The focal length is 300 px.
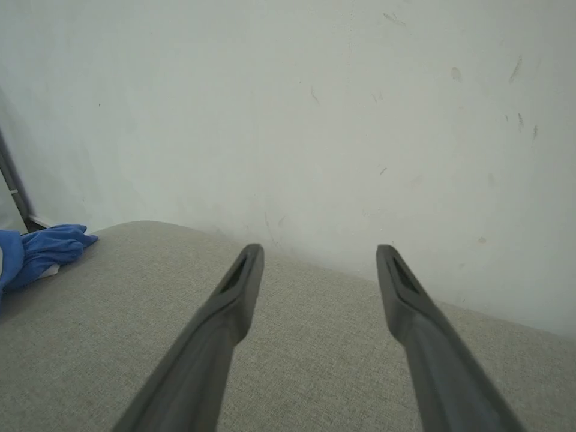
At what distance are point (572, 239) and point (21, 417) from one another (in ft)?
1.859

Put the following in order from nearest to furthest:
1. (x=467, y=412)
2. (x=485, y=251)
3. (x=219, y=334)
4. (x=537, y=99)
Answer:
1. (x=467, y=412)
2. (x=219, y=334)
3. (x=537, y=99)
4. (x=485, y=251)

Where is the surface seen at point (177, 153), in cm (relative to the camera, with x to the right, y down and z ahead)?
(-24.6, -14.0, 70.7)

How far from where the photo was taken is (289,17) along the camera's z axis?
445 millimetres

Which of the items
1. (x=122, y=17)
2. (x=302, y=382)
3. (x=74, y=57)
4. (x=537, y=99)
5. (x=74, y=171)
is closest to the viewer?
(x=302, y=382)

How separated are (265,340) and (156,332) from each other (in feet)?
0.366

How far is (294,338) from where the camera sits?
280 millimetres

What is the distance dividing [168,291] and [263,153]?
29.9 cm

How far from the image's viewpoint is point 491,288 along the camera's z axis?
0.389 metres

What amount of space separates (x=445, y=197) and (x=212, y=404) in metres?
0.409

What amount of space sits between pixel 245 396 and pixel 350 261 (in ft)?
1.110

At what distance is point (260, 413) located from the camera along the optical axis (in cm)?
20.9

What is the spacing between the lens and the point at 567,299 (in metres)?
0.333

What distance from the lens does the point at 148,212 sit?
34.60 inches

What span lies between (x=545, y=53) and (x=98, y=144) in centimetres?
99.9

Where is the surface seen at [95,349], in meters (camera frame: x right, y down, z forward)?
(-0.180, 0.125, 0.285)

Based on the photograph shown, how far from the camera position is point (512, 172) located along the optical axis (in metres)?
0.335

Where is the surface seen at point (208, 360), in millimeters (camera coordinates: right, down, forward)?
(-19, 34, 69)

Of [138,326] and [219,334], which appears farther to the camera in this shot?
[138,326]

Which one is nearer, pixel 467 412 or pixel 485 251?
pixel 467 412

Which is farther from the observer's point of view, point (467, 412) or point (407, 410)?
point (407, 410)

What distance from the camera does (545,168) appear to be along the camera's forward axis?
31.4cm

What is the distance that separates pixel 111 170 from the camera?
905 mm
